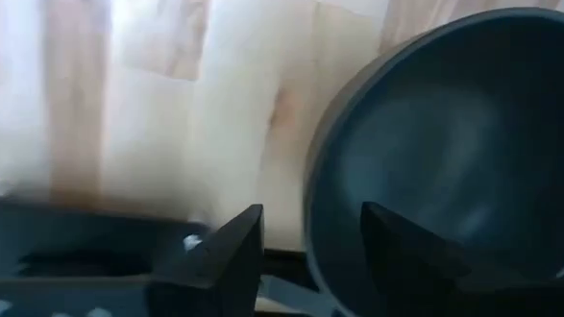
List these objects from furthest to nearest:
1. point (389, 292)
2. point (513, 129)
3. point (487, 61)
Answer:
point (513, 129) > point (487, 61) > point (389, 292)

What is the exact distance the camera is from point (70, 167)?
174 millimetres

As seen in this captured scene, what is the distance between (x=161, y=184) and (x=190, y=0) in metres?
0.103

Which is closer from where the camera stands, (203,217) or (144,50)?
(144,50)

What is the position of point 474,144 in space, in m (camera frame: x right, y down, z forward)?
(0.120, -0.009, 0.193)

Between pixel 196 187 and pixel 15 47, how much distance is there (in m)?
0.113

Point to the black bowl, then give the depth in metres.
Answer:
(453, 151), 0.197 metres

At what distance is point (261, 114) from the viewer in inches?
7.22

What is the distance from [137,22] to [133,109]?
0.145ft

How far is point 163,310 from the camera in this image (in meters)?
0.037

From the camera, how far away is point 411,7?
7.01 inches

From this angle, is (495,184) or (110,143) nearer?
(110,143)

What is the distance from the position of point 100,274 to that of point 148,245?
0.027 metres

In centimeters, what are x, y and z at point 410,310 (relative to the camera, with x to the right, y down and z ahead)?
(3.0, 3.6, 7.3)

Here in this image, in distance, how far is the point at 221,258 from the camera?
0.065 meters

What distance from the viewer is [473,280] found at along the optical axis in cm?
5.6

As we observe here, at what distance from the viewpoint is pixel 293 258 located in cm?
21.3

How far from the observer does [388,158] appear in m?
0.197
